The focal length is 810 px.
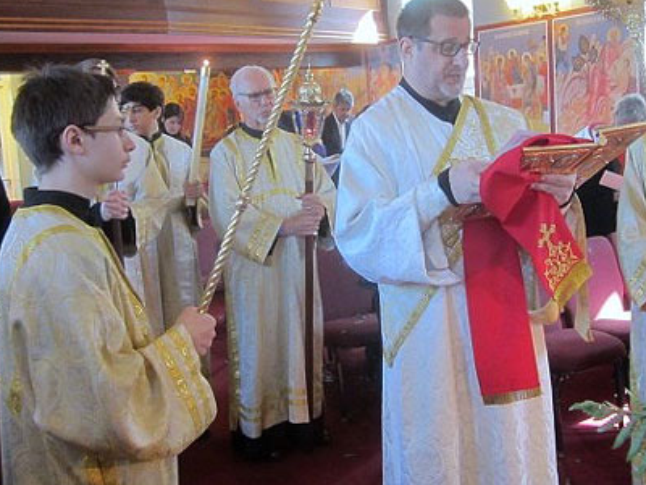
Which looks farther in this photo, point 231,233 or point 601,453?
point 601,453

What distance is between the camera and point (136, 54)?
9.63m

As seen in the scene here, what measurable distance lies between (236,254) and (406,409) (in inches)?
80.4

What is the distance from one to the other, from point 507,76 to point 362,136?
6870 millimetres

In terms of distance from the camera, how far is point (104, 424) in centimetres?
164

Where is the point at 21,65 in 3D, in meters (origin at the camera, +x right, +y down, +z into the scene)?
(-3.28, -1.92, 8.80)

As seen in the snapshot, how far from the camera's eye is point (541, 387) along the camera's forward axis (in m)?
2.47

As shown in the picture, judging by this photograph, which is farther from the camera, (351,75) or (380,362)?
(351,75)

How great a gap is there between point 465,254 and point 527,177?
40 cm

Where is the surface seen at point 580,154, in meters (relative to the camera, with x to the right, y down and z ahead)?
(0.66, -0.23, 2.06)

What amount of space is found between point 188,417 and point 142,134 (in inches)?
132

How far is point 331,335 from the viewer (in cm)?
473

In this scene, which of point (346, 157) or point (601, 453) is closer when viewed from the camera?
point (346, 157)

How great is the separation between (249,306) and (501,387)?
87.2 inches

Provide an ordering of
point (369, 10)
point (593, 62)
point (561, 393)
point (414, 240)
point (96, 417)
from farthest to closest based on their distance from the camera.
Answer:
point (369, 10), point (593, 62), point (561, 393), point (414, 240), point (96, 417)

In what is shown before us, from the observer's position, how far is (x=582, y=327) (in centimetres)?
269

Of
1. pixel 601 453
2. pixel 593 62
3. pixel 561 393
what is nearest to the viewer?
pixel 601 453

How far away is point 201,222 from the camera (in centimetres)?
486

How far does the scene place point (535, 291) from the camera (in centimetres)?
247

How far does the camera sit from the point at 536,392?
237cm

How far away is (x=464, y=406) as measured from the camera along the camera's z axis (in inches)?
98.1

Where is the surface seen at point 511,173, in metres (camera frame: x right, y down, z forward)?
(0.47, -0.17, 2.04)

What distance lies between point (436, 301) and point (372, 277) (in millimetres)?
206
